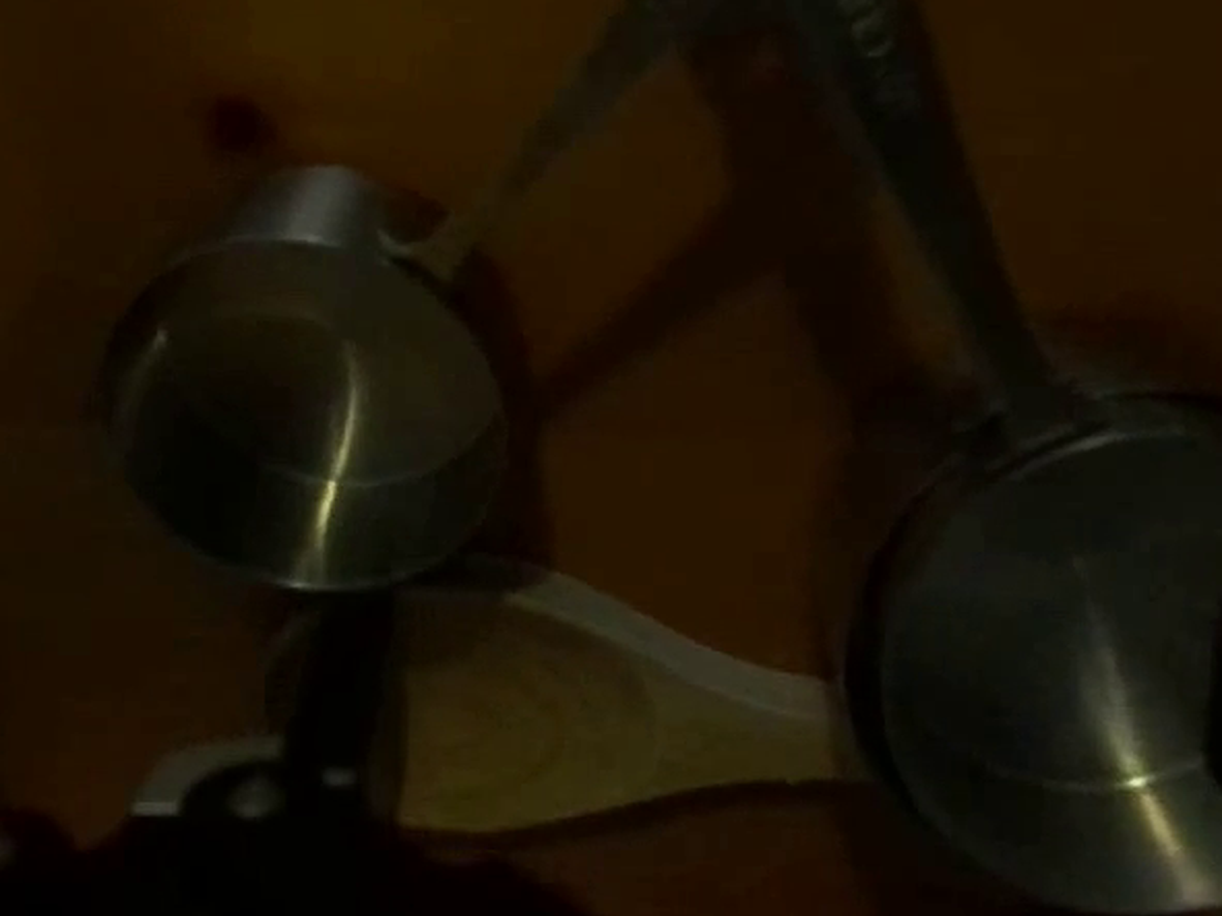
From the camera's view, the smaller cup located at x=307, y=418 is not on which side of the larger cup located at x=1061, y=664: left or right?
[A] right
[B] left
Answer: A
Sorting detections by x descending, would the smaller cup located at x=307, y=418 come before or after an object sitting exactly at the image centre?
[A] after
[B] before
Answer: A
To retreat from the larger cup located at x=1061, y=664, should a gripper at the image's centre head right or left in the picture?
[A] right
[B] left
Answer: B
